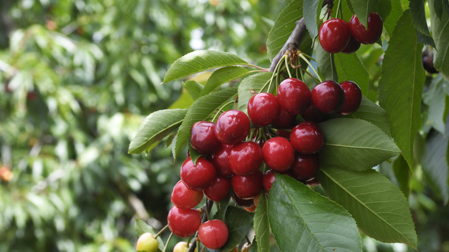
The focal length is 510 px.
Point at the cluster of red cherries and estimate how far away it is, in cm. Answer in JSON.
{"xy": [255, 150], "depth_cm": 33.7}
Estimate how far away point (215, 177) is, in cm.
36.0
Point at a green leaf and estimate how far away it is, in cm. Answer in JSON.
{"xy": [402, 86], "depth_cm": 37.8}
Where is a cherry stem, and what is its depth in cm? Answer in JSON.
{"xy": [309, 65], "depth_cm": 36.8}
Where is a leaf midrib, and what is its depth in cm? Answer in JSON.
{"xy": [362, 203], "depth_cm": 33.6}
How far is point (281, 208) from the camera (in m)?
0.323
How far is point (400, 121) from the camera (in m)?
0.374
